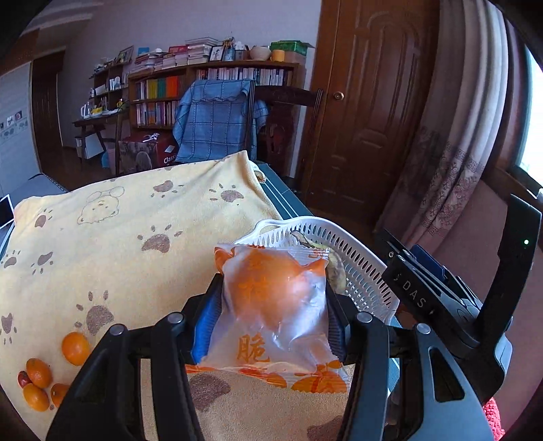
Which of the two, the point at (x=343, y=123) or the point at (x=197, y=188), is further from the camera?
point at (x=343, y=123)
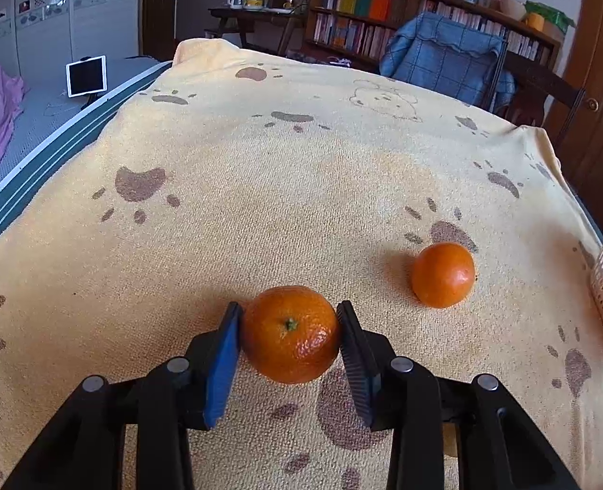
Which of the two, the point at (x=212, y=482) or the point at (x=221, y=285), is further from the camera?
point at (x=221, y=285)
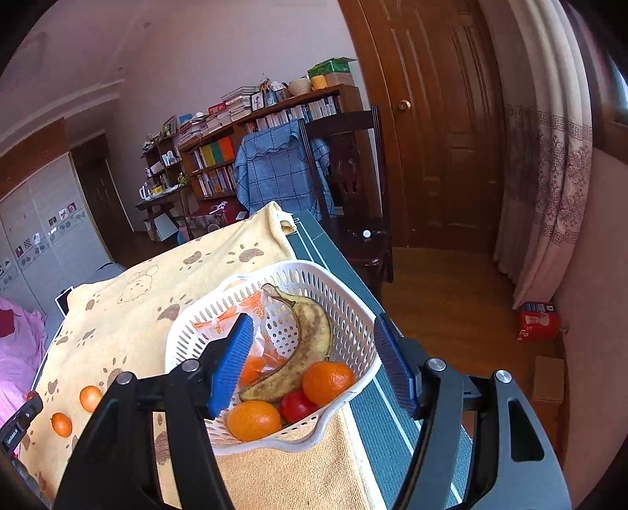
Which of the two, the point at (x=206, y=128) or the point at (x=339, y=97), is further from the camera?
point at (x=206, y=128)
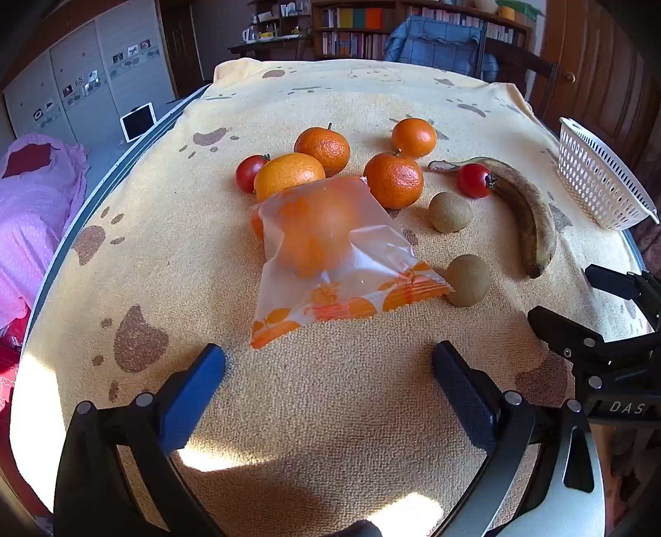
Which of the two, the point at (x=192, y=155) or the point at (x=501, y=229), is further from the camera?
point at (x=192, y=155)
